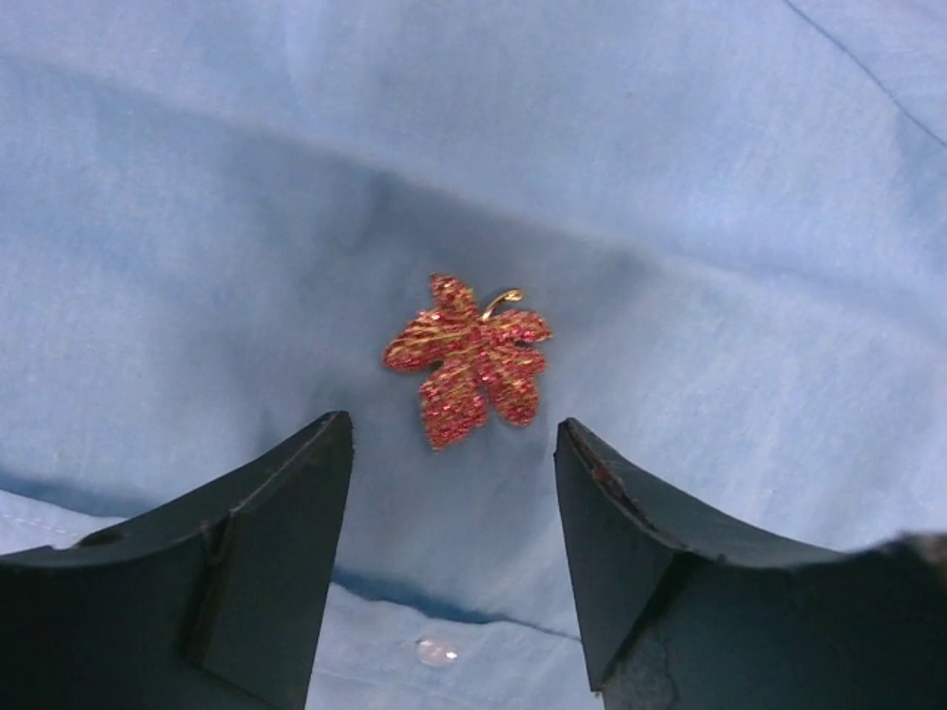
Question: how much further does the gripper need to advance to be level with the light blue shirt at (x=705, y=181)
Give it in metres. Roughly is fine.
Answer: 0.05 m

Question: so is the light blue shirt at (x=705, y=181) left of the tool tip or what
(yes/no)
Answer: No

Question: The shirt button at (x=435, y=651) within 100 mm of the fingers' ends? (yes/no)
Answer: Yes

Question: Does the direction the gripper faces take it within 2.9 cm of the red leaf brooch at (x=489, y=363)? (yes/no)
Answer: Yes

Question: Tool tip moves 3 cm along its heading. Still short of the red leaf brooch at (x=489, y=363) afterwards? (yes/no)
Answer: No

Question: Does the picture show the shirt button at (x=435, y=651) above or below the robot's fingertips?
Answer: Below

